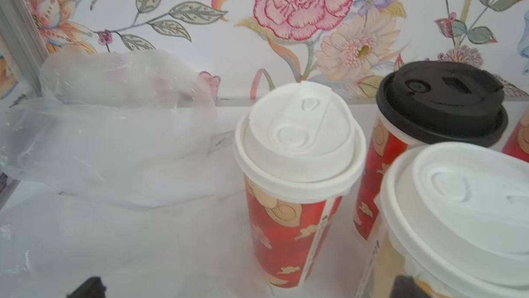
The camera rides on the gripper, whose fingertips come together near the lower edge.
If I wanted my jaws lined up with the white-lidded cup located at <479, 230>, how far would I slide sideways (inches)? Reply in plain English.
I need to move sideways to line up with the white-lidded cup located at <479, 230>, and the move is 4.2 inches to the right.
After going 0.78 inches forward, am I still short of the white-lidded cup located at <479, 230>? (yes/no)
yes
